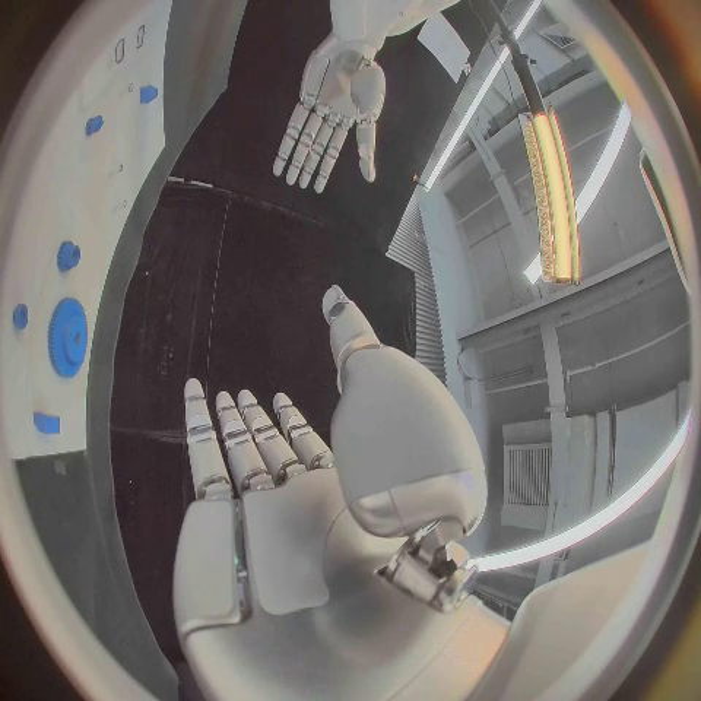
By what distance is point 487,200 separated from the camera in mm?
1818

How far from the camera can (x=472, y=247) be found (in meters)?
2.054

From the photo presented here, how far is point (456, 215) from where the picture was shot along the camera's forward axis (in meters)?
2.148

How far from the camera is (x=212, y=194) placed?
58.8 cm

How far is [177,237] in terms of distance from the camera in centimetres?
53.4

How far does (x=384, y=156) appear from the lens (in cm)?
82.2

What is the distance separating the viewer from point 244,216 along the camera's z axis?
65.3 centimetres

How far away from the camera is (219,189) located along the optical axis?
596mm
